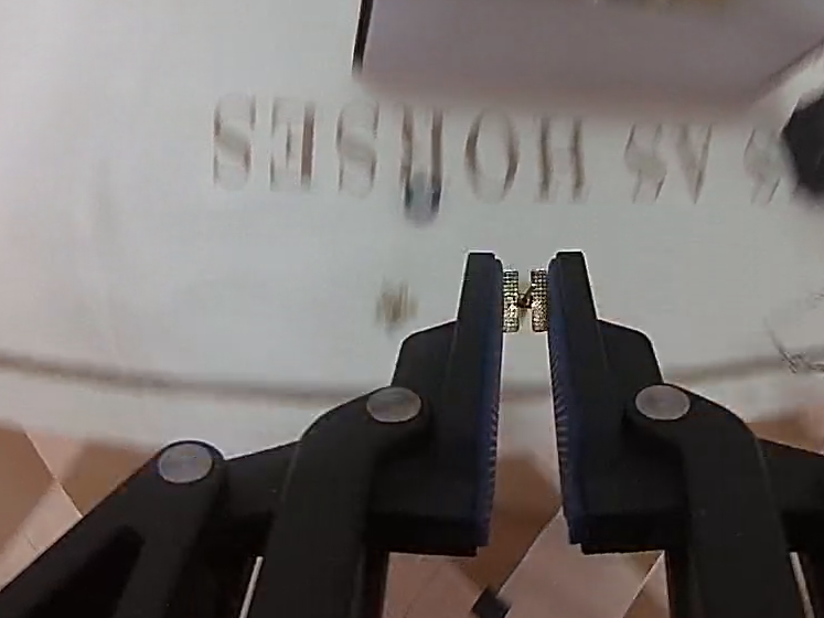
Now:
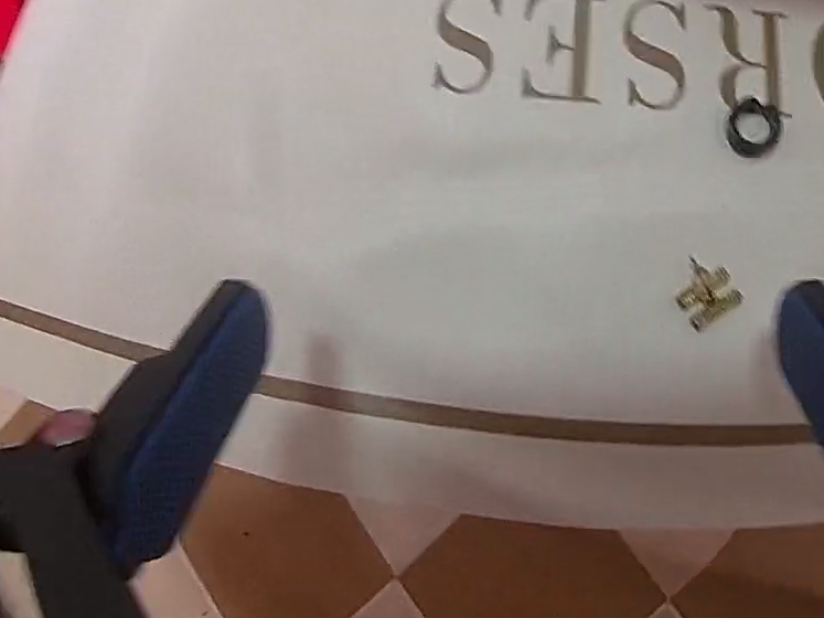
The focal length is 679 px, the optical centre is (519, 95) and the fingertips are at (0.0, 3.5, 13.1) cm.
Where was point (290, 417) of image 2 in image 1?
[140, 407]
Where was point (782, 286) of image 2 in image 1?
[447, 308]
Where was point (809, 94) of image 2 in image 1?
[461, 176]
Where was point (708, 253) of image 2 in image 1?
[394, 283]
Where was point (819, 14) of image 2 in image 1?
[475, 109]
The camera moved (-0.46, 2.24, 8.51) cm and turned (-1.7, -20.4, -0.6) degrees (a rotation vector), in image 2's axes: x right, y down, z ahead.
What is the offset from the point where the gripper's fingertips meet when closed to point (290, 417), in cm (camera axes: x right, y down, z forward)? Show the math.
Same point in image 1: (140, 407)
Lens distortion: too large to triangulate
Depth by eye ≈ 13.6 cm
Right of the camera ≈ -5.2 cm
Down from the camera ≈ 7.3 cm
Offset = (right, down, depth) - fingertips = (-5.2, 7.3, 13.6) - (0.0, 3.5, 13.1) = (-5.2, 3.8, 0.5) cm
Would the fingertips close on that exact spot? no
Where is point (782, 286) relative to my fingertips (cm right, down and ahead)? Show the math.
Same point in image 1: (447, 308)
Lens distortion: too large to triangulate
Depth by eye ≈ 14.2 cm
Right of the camera ≈ 6.0 cm
Down from the camera ≈ 4.3 cm
Offset = (right, down, depth) - fingertips = (6.0, 4.3, 14.2) - (0.0, 3.5, 13.1) = (6.0, 0.8, 1.1) cm
Would the fingertips close on that exact spot? no
